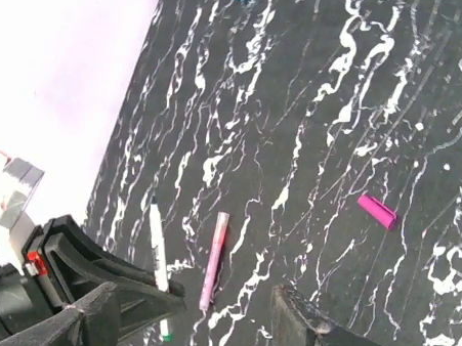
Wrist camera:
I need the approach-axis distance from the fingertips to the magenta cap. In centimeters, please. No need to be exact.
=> 19 cm forward.
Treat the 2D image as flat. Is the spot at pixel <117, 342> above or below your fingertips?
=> The spot at pixel <117, 342> appears below the fingertips in the 2D image.
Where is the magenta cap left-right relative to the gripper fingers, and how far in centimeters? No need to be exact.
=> It's 16 cm to the right.
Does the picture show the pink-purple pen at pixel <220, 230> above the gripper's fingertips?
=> Yes.
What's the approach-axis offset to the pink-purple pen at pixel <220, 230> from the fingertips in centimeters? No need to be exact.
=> About 27 cm.
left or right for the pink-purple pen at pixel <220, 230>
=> The answer is right.
